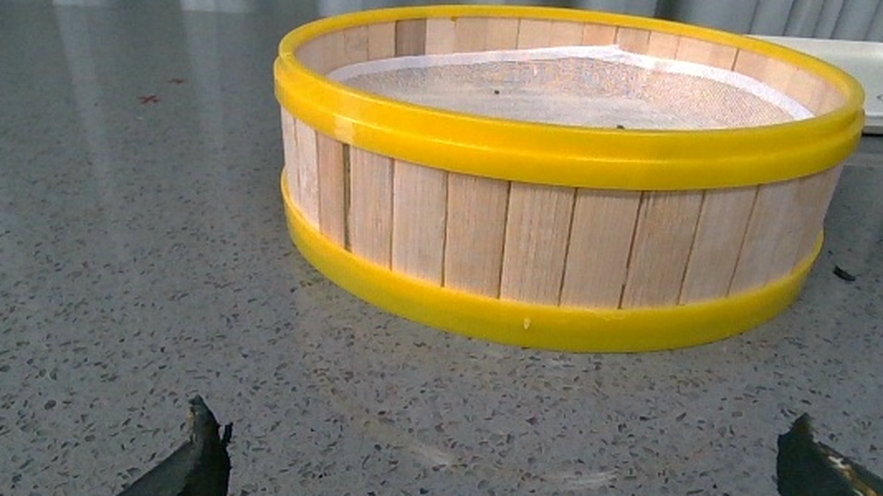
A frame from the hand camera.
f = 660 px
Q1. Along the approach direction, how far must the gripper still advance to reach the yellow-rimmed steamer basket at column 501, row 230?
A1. 93 millimeters

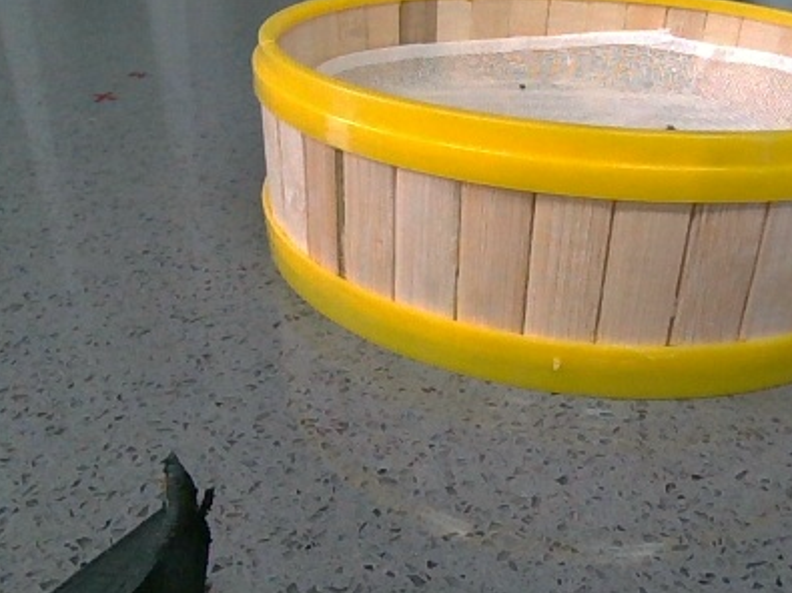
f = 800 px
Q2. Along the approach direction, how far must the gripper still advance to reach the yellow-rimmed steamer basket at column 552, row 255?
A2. 93 millimeters

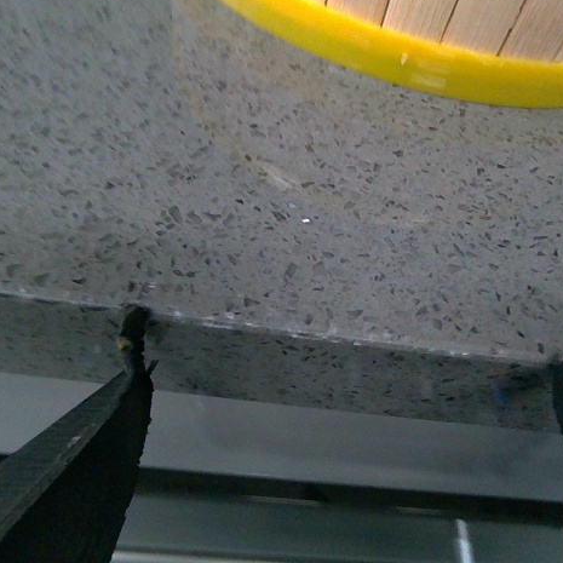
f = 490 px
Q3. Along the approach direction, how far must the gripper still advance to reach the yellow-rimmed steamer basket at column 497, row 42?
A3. 75 millimeters

